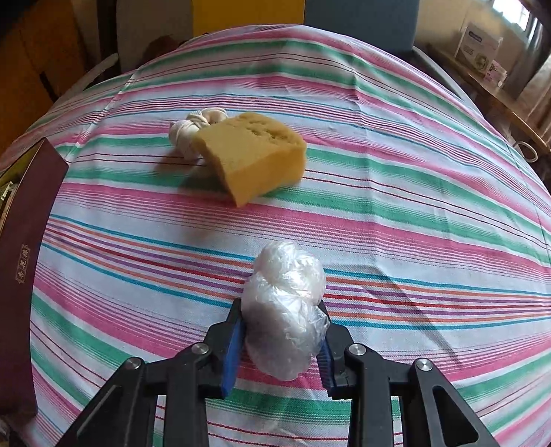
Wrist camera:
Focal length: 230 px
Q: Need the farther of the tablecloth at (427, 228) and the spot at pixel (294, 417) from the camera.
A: It's the tablecloth at (427, 228).
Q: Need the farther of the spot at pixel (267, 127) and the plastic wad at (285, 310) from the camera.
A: It's the spot at pixel (267, 127).
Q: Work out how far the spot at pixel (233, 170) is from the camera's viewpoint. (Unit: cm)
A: Approximately 12 centimeters.
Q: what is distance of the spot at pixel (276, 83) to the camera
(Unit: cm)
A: I'd say 23 centimeters.
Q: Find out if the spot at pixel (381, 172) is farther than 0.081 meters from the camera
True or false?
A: true
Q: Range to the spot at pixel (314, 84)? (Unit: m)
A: It's 0.23 meters away.
